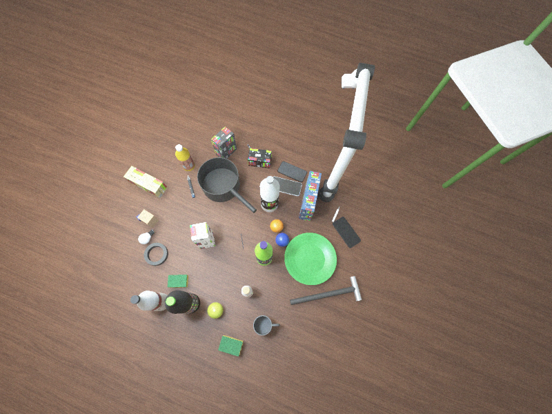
Operator: How far is the box near x=224, y=143 from where the picture was taken?
[A] 2.49 metres
[B] 1.51 metres
[C] 4.13 metres
Robot: B
Operator: Tell which is farther away: the ball near x=282, y=239 or the bottle near x=181, y=302.
[A] the ball
[B] the bottle
Robot: A
Operator: I'd like the distance from the camera to pixel x=280, y=170.
[A] 0.78 metres
[B] 1.62 metres
Robot: B
